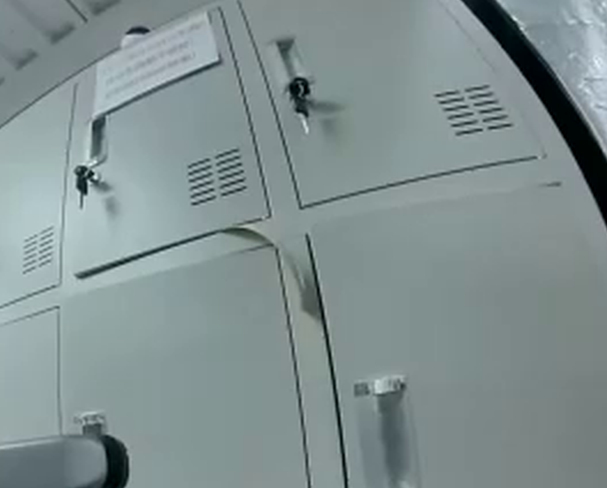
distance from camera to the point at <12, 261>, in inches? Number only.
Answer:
16.5
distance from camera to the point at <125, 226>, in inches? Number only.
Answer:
15.6
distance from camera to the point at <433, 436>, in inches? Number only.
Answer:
10.3
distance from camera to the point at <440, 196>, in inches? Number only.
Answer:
13.8
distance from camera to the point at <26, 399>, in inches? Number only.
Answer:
12.6
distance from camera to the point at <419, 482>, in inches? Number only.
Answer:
9.7
